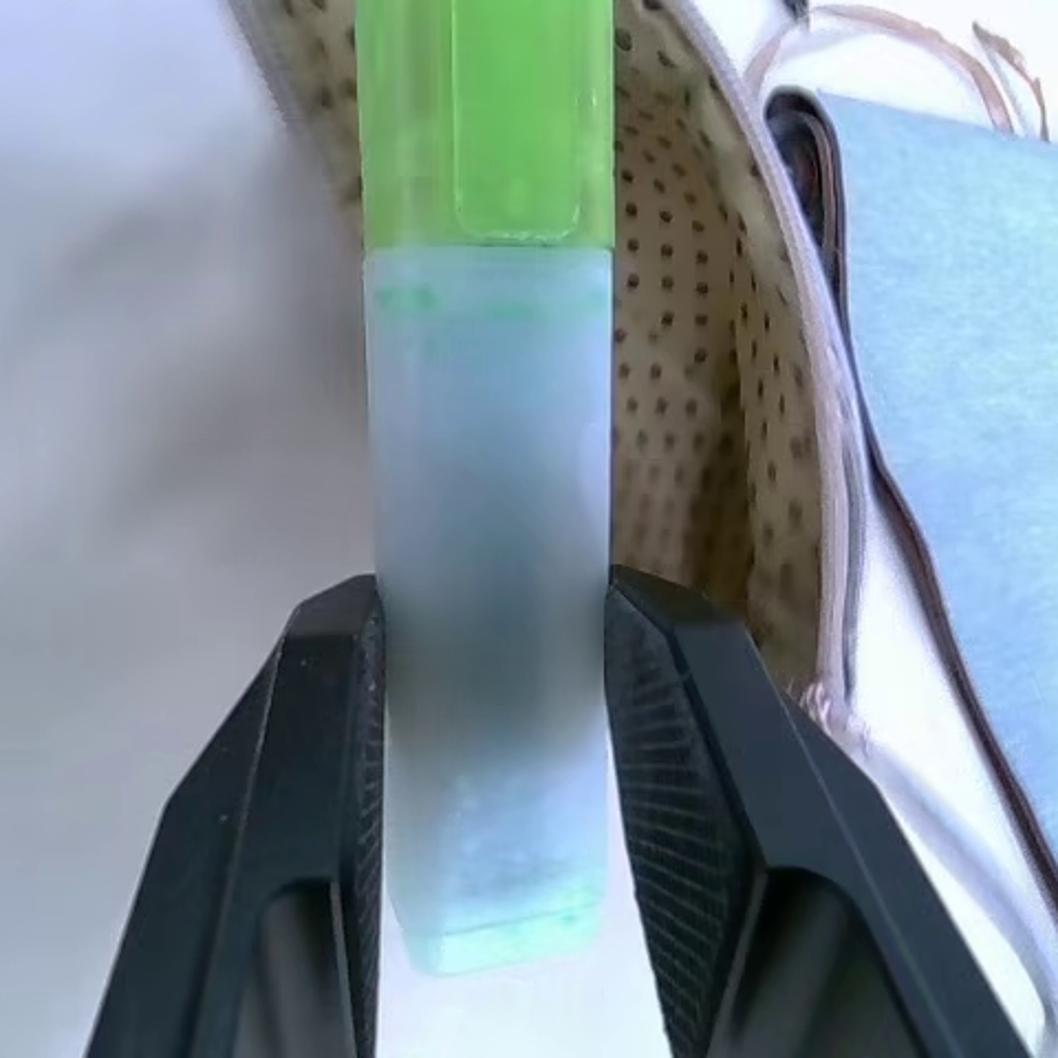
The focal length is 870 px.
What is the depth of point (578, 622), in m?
0.093
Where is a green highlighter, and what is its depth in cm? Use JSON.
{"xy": [486, 93], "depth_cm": 8.0}
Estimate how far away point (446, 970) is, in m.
0.101
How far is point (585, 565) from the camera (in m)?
0.092
